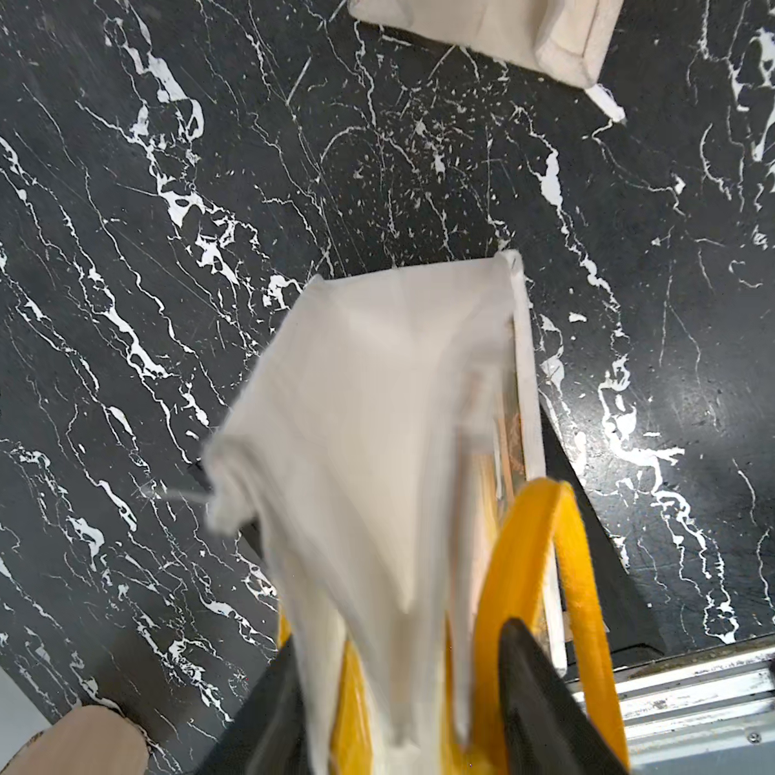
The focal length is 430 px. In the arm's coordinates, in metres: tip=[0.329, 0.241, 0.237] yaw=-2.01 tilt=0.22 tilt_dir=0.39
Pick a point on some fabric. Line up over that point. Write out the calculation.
Fabric: pixel (553, 36)
Spot straight below the gripper: (415, 640)
Error right in the image: about 0.039 m
Error up in the image: about 0.176 m
Image right, in the arm's axes = (cos(yaw), sin(yaw)) = (cos(-2.01), sin(-2.01)) = (-0.425, -0.905)
Image up, in the arm's axes = (-sin(yaw), cos(yaw)) = (0.905, -0.425)
Move = error right * image right + error up * image up = 0.039 * (-0.425, -0.905) + 0.176 * (0.905, -0.425) = (0.143, -0.110) m
New position = tip + move = (0.329, 0.241) + (0.143, -0.110) = (0.472, 0.131) m
Length of the move = sqrt(0.143^2 + (-0.110)^2) = 0.180 m
Lined up already (within 0.02 m)? 0.180 >= 0.02, so no
